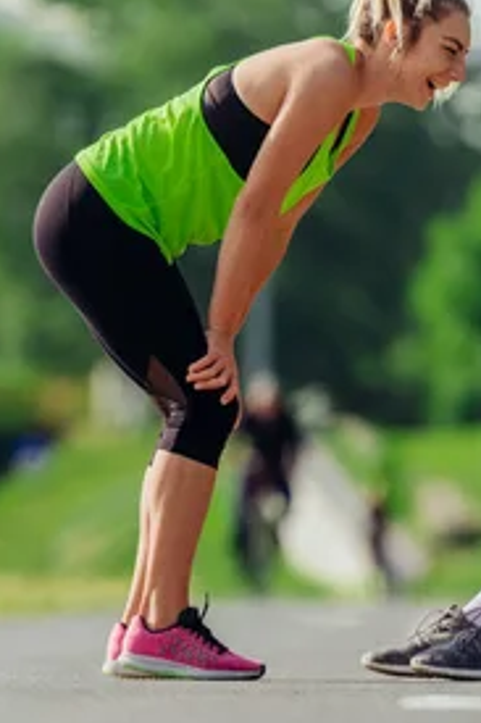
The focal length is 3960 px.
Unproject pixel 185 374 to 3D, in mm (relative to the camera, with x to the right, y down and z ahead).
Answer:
(-129, 31, 9280)

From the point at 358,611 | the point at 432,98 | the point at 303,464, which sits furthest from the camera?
the point at 303,464

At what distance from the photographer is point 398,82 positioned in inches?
358

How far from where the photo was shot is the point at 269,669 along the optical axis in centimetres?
1113

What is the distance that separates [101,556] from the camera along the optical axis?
208 ft

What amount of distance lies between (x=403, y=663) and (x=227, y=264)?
1.16m

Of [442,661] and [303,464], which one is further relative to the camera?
[303,464]

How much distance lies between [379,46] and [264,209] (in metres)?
0.47

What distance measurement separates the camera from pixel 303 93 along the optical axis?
902cm

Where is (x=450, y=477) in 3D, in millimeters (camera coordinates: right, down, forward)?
(3470, 1909, 65426)

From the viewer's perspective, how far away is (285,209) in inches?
364

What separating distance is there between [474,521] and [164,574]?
4975 cm

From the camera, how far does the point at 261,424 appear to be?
99.0ft

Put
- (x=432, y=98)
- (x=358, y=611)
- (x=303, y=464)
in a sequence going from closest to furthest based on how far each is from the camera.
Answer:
(x=432, y=98)
(x=358, y=611)
(x=303, y=464)

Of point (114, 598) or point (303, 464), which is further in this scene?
point (303, 464)

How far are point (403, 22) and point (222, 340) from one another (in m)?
0.84

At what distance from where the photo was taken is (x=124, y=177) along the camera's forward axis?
30.7 ft

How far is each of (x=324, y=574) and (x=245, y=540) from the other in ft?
77.6

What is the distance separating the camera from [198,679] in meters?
9.45

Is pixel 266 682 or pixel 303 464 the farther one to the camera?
pixel 303 464

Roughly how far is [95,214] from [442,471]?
57328 millimetres

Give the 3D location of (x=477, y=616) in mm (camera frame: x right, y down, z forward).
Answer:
(550, 593, 9219)

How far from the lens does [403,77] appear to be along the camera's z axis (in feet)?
29.8
